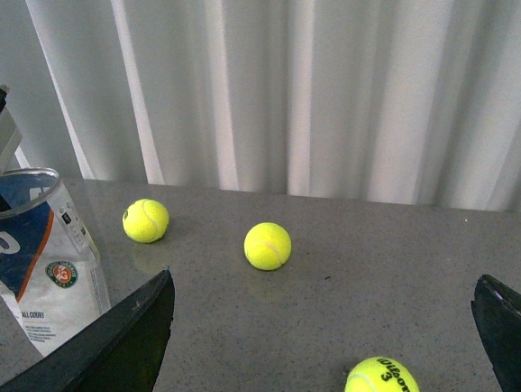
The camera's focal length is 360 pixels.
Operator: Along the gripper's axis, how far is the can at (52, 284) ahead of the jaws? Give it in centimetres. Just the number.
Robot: 13.7
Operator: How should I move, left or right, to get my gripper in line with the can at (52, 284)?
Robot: left
